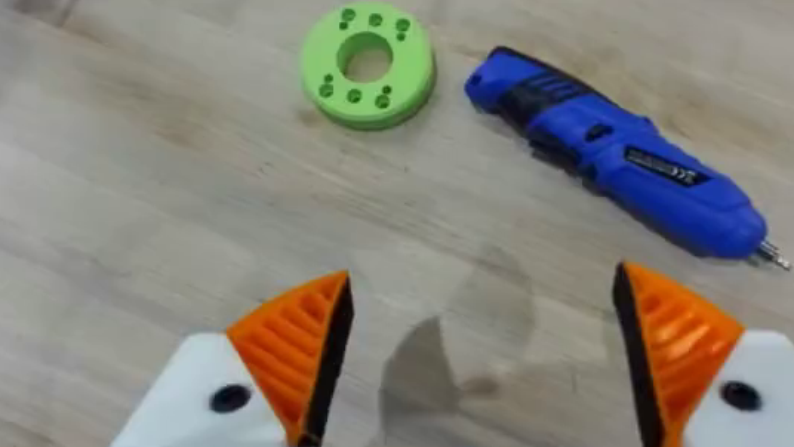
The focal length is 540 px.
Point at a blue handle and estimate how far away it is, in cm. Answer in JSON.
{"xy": [600, 141], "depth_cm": 32.7}
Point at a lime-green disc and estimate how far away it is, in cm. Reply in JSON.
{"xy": [369, 105], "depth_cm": 35.6}
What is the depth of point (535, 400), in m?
0.34
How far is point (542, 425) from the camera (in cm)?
33.3
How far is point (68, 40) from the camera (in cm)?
39.2
